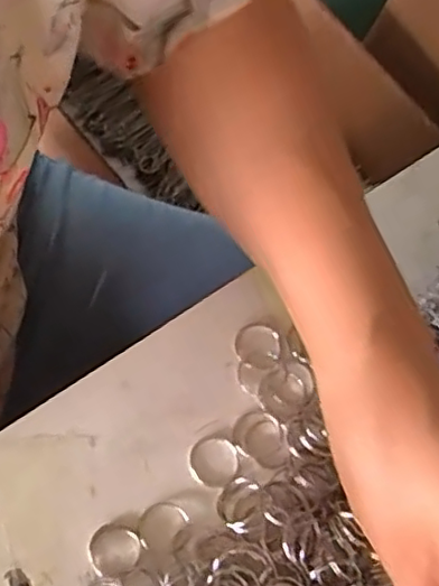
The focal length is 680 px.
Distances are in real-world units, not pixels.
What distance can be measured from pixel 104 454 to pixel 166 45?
0.191 meters

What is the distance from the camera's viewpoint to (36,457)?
12.23 inches

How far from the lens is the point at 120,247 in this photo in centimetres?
43.8

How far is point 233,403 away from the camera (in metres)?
0.341

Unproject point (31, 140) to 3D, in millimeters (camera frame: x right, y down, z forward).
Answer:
(-70, -55, 249)

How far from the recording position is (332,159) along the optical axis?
0.286 meters

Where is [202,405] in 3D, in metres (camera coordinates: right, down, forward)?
(-0.010, 0.057, 0.337)

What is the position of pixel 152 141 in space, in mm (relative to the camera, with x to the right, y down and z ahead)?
(-88, -185, 864)

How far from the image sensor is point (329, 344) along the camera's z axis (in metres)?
0.250

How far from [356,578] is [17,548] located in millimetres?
154

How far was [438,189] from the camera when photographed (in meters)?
0.407

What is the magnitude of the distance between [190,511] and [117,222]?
0.212m

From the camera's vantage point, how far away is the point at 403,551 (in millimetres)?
217

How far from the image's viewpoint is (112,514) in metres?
0.309

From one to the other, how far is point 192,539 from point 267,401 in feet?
0.257

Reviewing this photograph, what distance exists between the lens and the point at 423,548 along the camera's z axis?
21.4 centimetres
